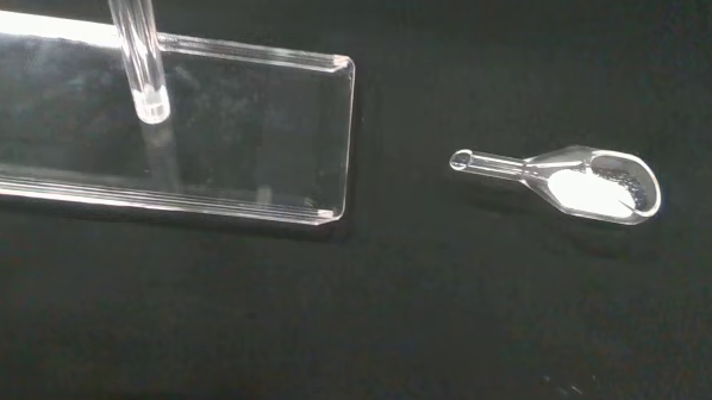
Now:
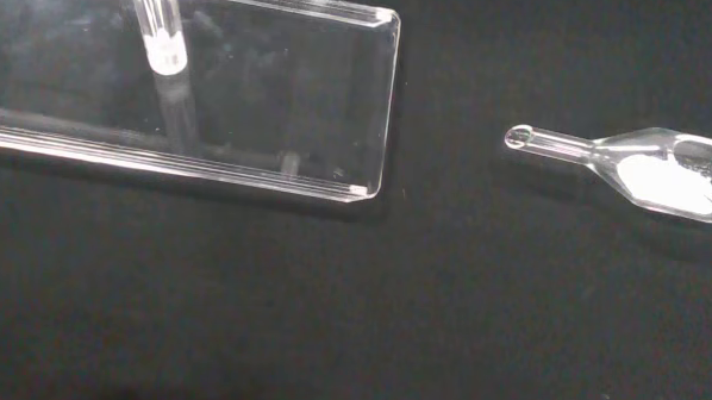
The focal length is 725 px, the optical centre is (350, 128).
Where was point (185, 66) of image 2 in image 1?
[168, 115]
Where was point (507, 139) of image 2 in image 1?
[452, 163]
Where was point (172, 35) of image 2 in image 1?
[157, 89]
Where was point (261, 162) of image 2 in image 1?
[238, 194]
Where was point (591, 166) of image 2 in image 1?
[523, 181]
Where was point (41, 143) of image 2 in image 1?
[44, 189]
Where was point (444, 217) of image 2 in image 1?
[401, 232]
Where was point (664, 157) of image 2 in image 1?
[584, 171]
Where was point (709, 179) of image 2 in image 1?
[626, 187]
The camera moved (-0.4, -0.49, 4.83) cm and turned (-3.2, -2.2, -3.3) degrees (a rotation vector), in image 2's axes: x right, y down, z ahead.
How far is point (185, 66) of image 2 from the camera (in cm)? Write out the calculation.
In image 1: (168, 115)
Lens distortion: small
Without the rotation = (168, 115) rotated by (3.2, 2.2, 3.3) degrees = (199, 65)
Parallax in x = 199 - 185 = 14 px
Pixels from centre = 199 - 350 = -151 px
Depth = (focal length * move right - pixels from centre * move ahead) / parallax = (725 * (-0.4) - (-151) * 4.83) / 14 = (-290 - (-729.33)) / 14 = 439.33 / 14 = 31.4 cm
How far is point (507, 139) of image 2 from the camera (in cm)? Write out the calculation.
In image 1: (452, 163)
Lens distortion: small
Without the rotation = (452, 163) rotated by (3.2, 2.2, 3.3) degrees = (479, 129)
Parallax in x = 479 - 507 = -28 px
Pixels from centre = 479 - 350 = 129 px
Depth = (focal length * move right - pixels from centre * move ahead) / parallax = (725 * (-0.4) - 129 * 4.83) / (-28) = (-290 - 623.07) / (-28) = -913.07 / (-28) = 32.6 cm
